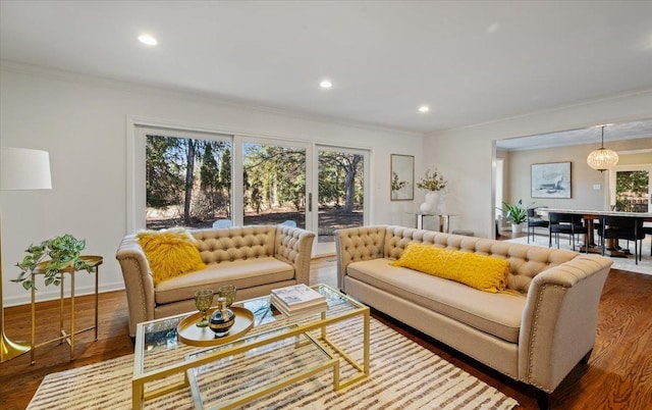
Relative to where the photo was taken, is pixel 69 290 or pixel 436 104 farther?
pixel 436 104

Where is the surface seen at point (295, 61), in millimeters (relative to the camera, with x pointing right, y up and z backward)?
(-291, 1385, -2859)

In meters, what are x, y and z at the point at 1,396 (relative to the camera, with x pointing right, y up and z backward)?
(-1.88, -1.11, -1.71)

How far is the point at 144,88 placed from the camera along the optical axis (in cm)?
350

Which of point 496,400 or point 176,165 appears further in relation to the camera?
point 176,165

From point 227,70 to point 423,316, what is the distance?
296 centimetres

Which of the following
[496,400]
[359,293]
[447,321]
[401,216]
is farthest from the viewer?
[401,216]

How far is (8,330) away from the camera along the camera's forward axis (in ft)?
8.19

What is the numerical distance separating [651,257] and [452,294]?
18.4ft

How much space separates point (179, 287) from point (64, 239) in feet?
2.75

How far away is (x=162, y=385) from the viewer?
1764mm

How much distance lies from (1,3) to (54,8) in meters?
0.31

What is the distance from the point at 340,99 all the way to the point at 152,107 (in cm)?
236

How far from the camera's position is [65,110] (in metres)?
3.14

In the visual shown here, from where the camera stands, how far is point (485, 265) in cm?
224

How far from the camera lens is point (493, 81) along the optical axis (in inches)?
132

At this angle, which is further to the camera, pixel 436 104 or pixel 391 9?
pixel 436 104

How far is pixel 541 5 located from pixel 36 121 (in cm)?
456

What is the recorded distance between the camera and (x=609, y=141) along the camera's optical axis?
6820 millimetres

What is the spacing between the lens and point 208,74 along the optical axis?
3170mm

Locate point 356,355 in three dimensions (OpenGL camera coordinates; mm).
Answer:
(211, -1056, -2076)

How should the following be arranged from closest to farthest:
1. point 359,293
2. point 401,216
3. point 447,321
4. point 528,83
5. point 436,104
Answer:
point 447,321 < point 359,293 < point 528,83 < point 436,104 < point 401,216

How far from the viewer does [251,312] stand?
1.85m
